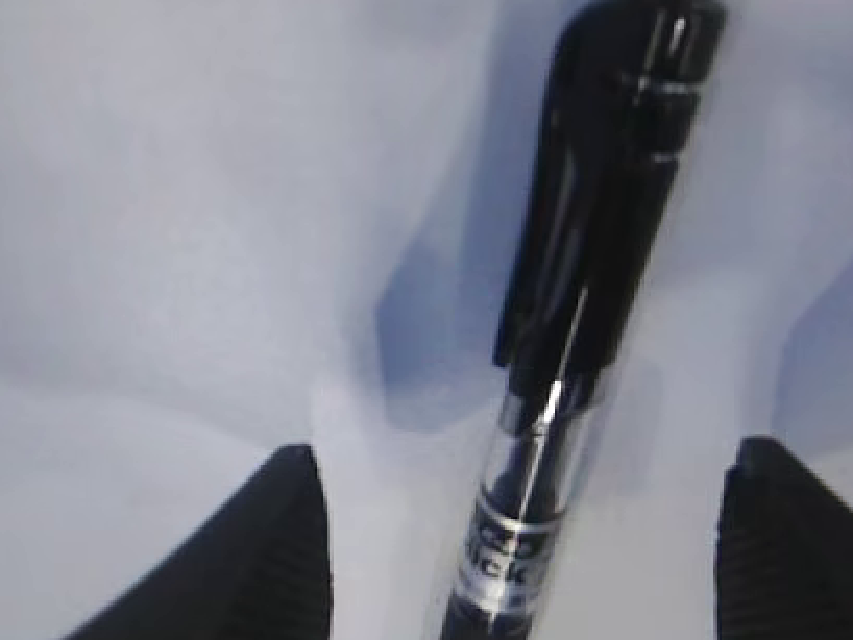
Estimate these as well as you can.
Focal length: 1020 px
Measure the gap from the fingertips to the pen at (576, 338). Report lengths in cm.
Answer:
Around 1.8 centimetres
